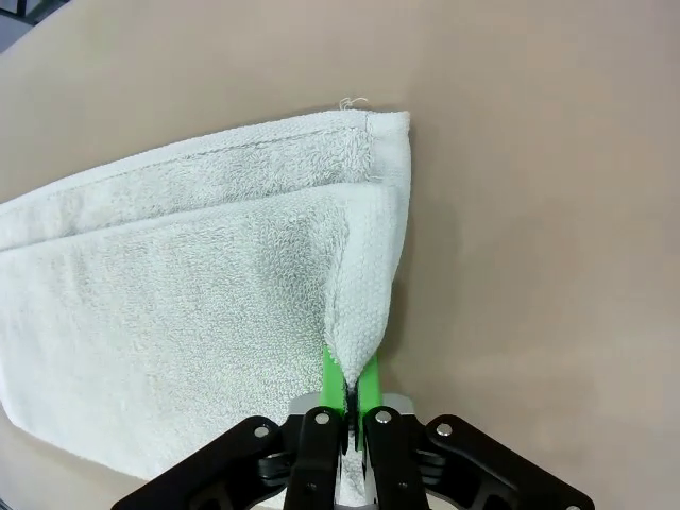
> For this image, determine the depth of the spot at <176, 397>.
I'd estimate 18.3 cm.
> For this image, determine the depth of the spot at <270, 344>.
I'd estimate 15.6 cm.
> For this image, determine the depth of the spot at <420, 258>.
I'd estimate 14.2 cm.
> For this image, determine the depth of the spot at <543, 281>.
I'd estimate 13.4 cm.
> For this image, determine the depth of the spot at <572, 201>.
I'd estimate 12.4 cm.
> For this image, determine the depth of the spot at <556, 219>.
I'd estimate 12.7 cm.
